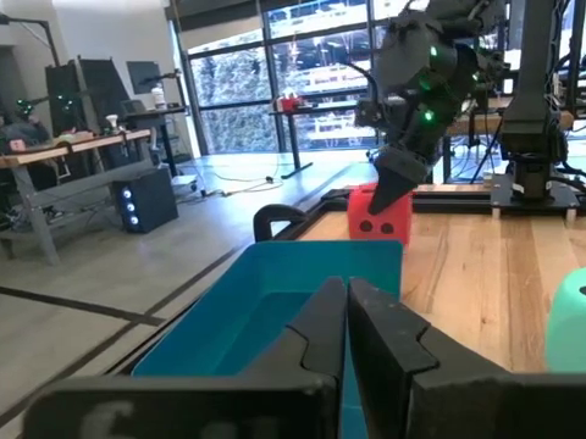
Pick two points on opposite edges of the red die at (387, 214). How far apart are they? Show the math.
Real size ≈ 8.1 cm
Edge pixels: (348, 209), (410, 218)
Apparent size = sqrt((410 - 348)^2 + (218 - 209)^2) = 63 px
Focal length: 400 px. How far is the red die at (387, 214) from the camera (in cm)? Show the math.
Depth = focal length * real size / apparent size = 400 * 8.1 / 63 = 51.4 cm
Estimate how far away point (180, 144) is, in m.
5.504
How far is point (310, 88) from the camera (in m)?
4.770
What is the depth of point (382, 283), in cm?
45.9
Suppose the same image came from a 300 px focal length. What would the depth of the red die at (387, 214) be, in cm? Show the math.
Depth = focal length * real size / apparent size = 300 * 8.1 / 63 = 38.6 cm
